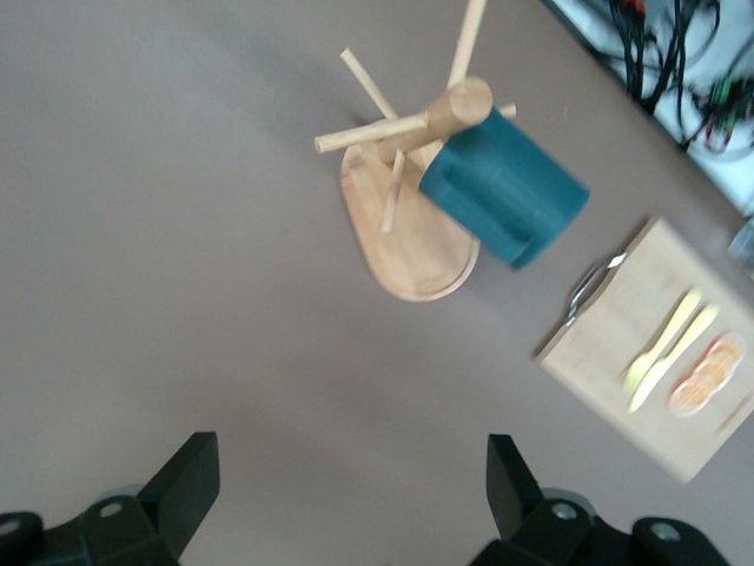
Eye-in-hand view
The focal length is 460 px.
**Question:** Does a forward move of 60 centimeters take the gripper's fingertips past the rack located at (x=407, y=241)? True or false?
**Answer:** true

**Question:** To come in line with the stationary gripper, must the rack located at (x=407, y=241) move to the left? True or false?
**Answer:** true

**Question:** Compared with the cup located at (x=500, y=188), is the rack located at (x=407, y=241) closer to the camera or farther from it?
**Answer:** farther

